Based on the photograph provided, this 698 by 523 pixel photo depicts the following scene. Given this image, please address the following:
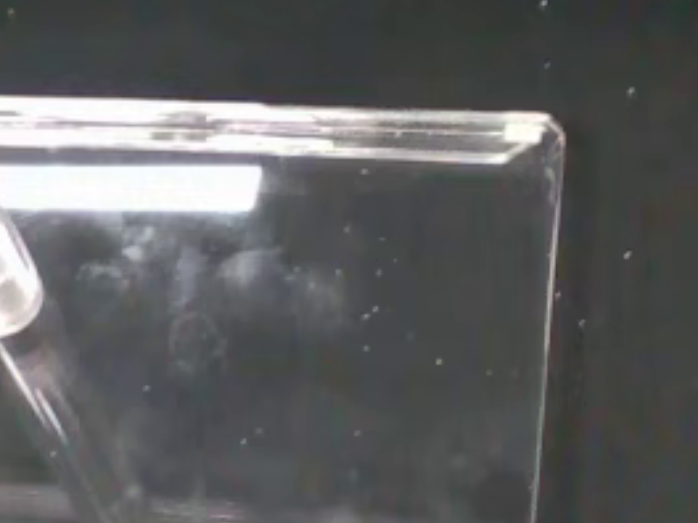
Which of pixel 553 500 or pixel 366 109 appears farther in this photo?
pixel 366 109

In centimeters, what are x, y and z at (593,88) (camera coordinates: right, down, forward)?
(4.7, -3.3, 31.4)

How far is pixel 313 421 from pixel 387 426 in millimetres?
13

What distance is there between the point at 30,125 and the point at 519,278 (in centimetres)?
10.5

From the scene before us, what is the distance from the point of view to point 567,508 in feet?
0.875

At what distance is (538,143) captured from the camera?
30.5 cm

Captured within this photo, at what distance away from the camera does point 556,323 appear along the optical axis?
11.25 inches

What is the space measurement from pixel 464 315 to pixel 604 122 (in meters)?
0.051

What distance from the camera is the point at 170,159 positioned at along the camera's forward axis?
313 millimetres

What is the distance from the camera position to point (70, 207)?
12.18 inches

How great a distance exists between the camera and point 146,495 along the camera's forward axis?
0.274 meters

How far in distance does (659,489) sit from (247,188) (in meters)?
0.094

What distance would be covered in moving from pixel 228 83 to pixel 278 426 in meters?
0.081

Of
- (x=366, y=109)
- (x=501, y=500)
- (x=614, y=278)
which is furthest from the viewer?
(x=366, y=109)

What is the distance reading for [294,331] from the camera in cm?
28.8

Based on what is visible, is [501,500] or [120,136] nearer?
[501,500]

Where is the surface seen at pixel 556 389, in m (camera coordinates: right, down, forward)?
(0.035, 0.022, 0.279)

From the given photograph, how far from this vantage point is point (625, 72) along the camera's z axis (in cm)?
31.5

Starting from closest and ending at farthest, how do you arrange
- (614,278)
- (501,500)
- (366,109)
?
(501,500) → (614,278) → (366,109)

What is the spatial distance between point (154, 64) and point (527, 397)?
109mm

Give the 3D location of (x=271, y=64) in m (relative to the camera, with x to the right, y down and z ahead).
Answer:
(-0.016, -0.040, 0.327)

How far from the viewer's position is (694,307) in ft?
0.934
